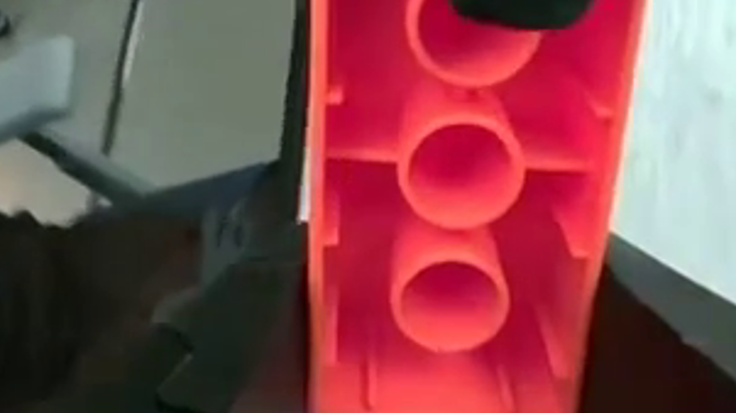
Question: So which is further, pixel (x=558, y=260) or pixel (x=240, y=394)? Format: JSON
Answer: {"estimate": "pixel (x=558, y=260)"}

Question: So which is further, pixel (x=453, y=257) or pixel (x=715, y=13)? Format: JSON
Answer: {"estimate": "pixel (x=715, y=13)"}

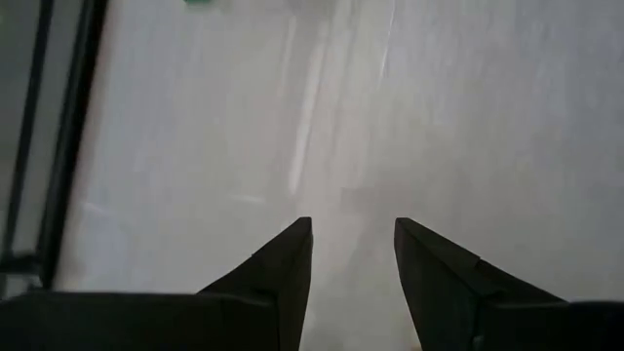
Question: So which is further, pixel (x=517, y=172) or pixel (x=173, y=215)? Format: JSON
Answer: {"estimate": "pixel (x=173, y=215)"}

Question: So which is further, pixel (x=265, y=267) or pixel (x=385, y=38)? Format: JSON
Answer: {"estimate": "pixel (x=385, y=38)"}

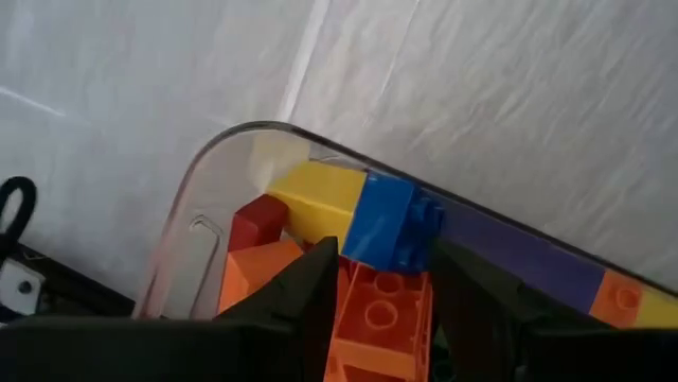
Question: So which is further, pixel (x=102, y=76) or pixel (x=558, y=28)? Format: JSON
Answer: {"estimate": "pixel (x=102, y=76)"}

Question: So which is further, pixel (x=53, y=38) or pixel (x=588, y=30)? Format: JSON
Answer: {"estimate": "pixel (x=53, y=38)"}

